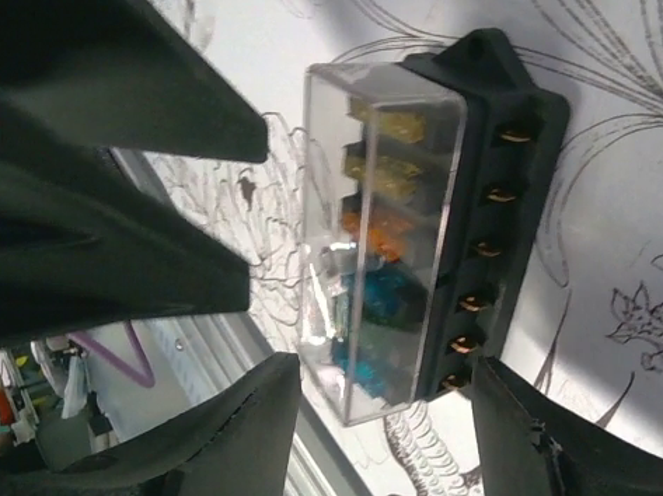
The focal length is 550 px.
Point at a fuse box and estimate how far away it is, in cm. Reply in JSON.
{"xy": [433, 149], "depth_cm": 12.6}
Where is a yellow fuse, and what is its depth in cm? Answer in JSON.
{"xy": [405, 128], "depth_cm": 12.4}
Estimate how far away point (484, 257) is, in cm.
14.5
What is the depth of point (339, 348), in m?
0.160
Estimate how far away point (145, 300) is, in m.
0.120
